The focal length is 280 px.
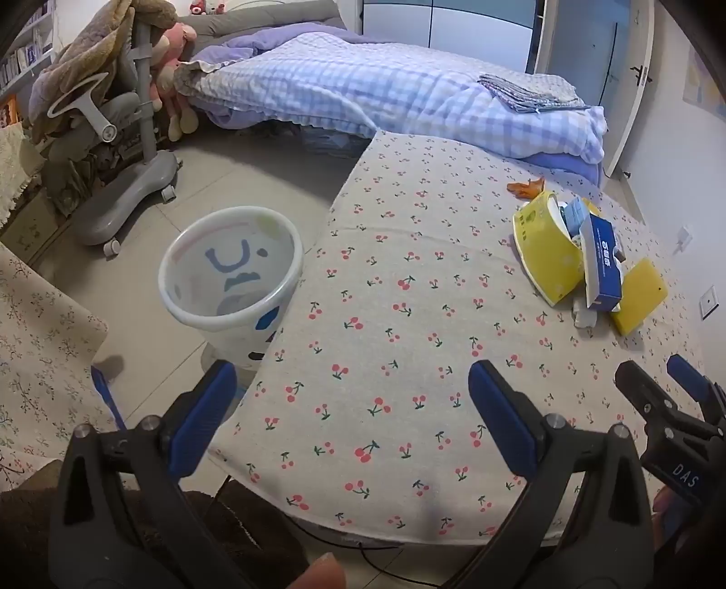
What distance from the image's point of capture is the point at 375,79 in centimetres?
55.8

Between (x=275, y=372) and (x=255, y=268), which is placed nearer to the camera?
(x=275, y=372)

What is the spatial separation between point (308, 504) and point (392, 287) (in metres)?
0.203

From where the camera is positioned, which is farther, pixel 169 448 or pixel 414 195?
pixel 414 195

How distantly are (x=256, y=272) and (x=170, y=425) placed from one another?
1.334ft

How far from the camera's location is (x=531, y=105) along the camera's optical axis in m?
0.363

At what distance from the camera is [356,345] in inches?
9.03

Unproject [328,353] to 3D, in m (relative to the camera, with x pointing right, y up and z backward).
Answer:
(-0.020, -0.056, -0.228)

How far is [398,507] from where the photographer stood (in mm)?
147

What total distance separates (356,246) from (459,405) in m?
0.194

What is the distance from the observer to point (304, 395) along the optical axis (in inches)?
8.15

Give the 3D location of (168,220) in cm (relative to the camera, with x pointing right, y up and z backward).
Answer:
(-65.7, 23.2, -82.5)

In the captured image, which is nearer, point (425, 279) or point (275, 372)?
point (275, 372)

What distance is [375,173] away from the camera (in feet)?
1.324

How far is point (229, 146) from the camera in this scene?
116.4 centimetres

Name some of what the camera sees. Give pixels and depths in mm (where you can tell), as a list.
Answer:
- blue box (601,267)
- white bin (231,281): 445 mm

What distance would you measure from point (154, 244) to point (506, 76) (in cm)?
156.6

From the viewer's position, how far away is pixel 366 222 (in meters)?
0.331
